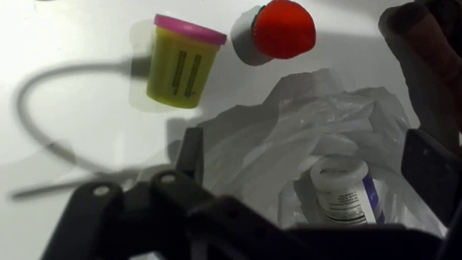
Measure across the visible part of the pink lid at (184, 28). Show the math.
Physical span ≈ 4.9 cm
Endpoints: (154, 19), (226, 41)
Span in the image = √((226 − 154)² + (41 − 19)²) = 75 px
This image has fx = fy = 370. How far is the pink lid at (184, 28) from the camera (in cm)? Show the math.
Distance from the camera = focal length × physical span ÷ span in the image = 370 × 4.9 ÷ 75 = 24.2 cm
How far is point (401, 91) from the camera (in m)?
0.347
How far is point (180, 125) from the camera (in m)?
0.292
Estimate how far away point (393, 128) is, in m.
0.268
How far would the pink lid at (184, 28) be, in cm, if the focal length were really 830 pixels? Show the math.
Distance from the camera = focal length × physical span ÷ span in the image = 830 × 4.9 ÷ 75 = 54.2 cm
